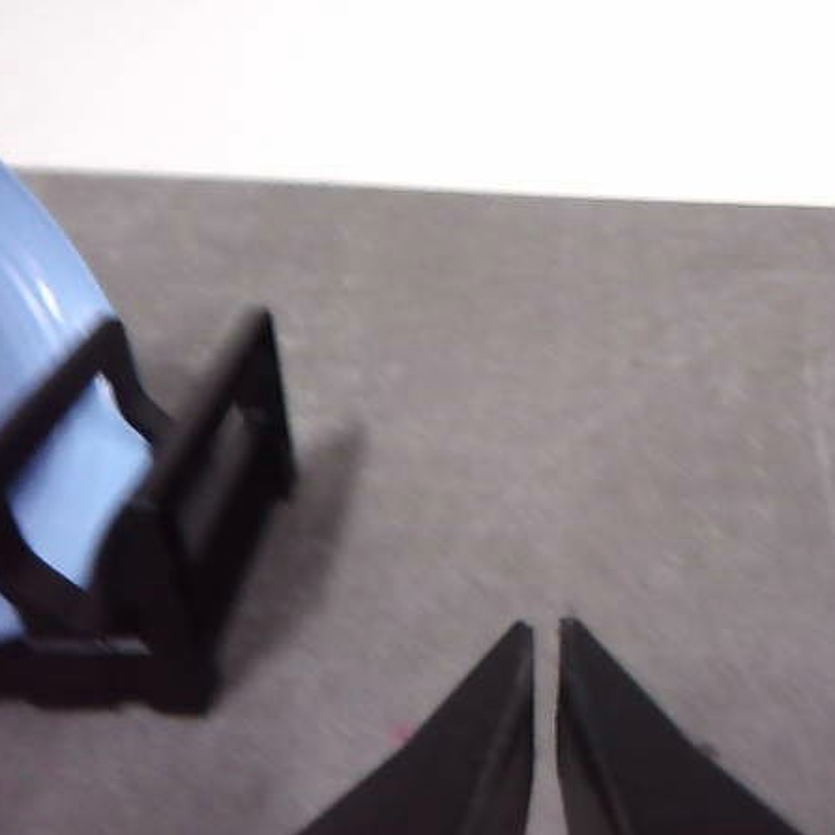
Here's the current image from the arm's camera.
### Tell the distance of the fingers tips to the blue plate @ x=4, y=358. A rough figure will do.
about 0.27 metres

